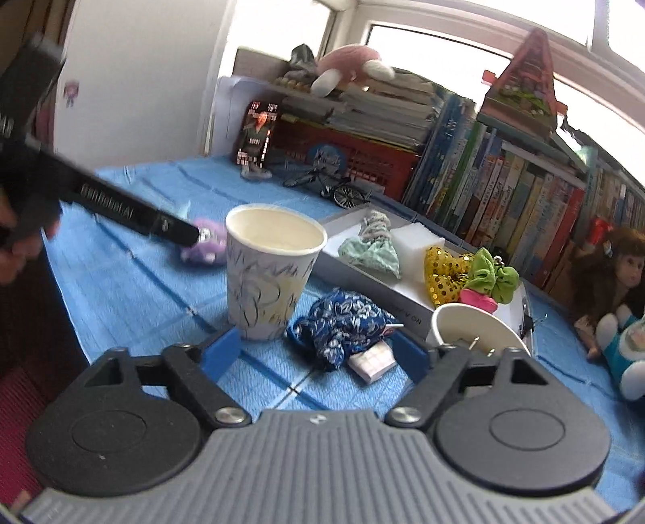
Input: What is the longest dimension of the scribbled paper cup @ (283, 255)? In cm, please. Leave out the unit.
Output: 10.7
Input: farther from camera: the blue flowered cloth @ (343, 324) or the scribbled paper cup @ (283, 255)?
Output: blue flowered cloth
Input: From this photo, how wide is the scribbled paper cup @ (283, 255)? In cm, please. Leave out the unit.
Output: 6.1
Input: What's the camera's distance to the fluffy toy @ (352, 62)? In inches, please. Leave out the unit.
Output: 21.9
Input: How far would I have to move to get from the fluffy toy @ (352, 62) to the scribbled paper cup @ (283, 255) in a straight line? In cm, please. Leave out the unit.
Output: 57.2
